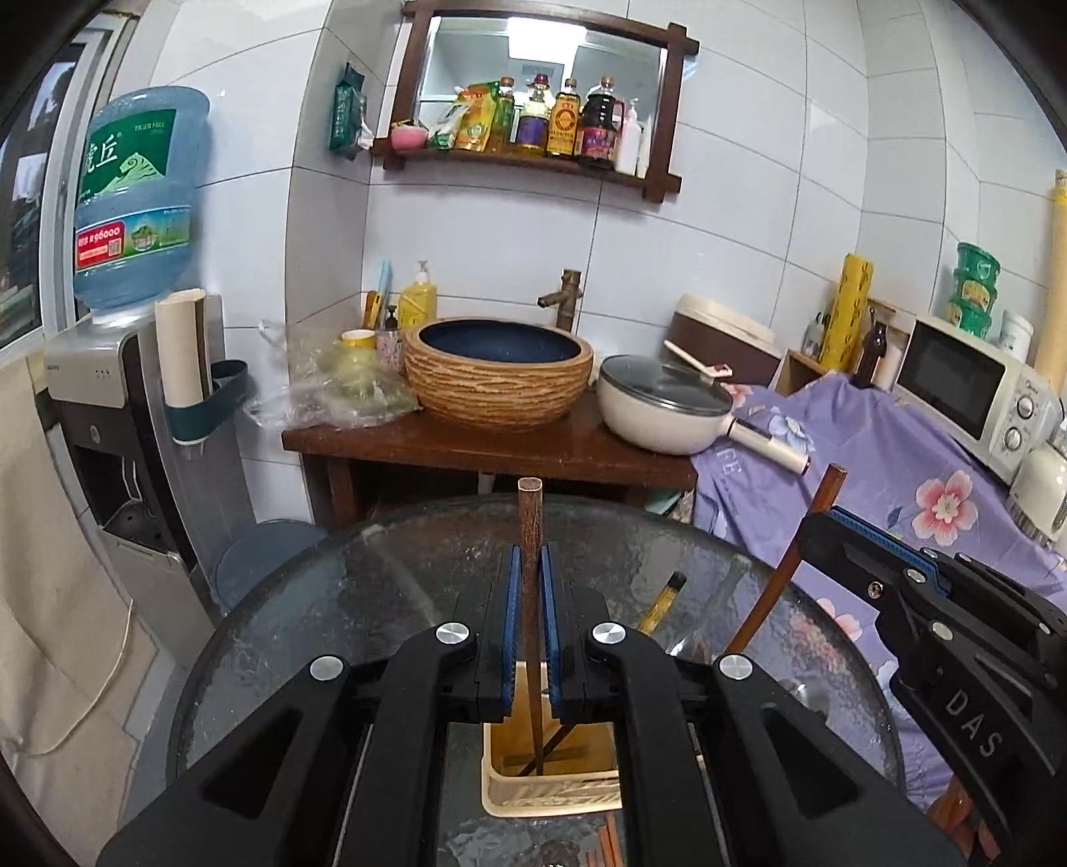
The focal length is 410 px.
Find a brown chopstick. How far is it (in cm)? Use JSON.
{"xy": [531, 527], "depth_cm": 12.2}
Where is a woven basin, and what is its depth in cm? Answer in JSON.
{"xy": [497, 374], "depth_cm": 66.4}
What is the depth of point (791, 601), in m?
0.46
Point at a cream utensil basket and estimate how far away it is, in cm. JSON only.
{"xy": [554, 797], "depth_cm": 17.9}
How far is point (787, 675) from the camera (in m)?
0.35
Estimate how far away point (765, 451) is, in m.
0.70
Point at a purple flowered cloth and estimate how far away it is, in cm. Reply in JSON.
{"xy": [867, 454], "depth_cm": 71.4}
